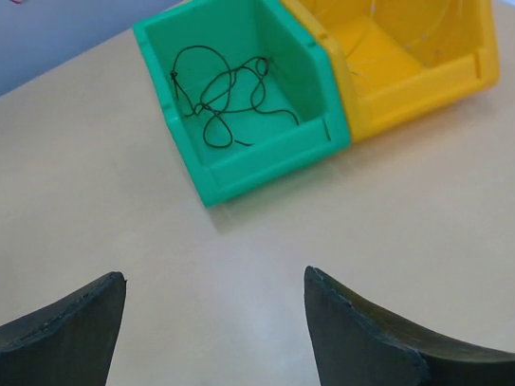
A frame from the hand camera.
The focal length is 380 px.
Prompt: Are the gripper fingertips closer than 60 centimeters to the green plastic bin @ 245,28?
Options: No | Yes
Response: Yes

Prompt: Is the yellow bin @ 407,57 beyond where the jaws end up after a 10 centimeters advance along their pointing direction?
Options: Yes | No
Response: Yes

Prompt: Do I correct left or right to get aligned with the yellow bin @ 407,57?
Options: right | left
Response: right

